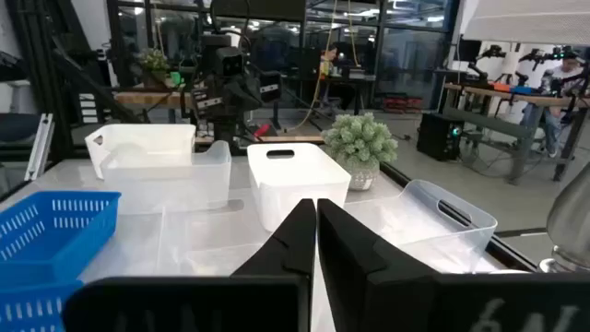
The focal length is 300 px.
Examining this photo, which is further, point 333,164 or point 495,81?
point 495,81

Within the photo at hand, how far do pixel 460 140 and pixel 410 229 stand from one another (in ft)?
11.450

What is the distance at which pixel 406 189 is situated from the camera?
46.6 centimetres

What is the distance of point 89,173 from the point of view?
0.619 m

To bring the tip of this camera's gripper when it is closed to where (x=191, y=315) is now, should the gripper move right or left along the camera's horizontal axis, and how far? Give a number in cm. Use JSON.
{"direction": "left", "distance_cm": 2.3}

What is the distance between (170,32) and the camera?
3615 mm

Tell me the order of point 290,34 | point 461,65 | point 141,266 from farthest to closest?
point 290,34, point 461,65, point 141,266

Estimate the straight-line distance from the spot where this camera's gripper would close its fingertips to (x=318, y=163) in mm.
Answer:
464

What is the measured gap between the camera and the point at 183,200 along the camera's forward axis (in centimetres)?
50.1

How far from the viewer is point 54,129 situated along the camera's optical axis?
659 mm

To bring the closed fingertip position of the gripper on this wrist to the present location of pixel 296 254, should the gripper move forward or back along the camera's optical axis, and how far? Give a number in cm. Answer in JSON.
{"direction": "back", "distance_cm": 4.2}

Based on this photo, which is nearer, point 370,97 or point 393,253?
point 393,253

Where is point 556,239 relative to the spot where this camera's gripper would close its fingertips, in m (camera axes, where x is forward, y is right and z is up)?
(0.151, 0.220, -0.045)

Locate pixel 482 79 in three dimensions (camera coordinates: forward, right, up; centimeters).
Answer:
(321.2, 204.0, 93.3)

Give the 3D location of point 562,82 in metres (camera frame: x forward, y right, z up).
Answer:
(2.619, 2.371, 0.738)

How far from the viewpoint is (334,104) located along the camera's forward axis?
14.750 ft

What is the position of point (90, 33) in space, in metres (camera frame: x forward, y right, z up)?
(3.162, -2.142, 1.409)

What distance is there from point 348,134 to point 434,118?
132.89 inches

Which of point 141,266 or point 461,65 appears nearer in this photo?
point 141,266

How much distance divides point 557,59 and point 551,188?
1.208 meters

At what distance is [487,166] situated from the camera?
3327 mm

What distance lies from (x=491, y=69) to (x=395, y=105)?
1.619m

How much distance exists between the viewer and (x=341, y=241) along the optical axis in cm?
7.4

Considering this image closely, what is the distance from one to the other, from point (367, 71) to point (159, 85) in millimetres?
3311

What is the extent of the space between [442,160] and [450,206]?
338.5 cm

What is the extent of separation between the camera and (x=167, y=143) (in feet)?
2.100

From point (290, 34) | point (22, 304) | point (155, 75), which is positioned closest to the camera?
point (22, 304)
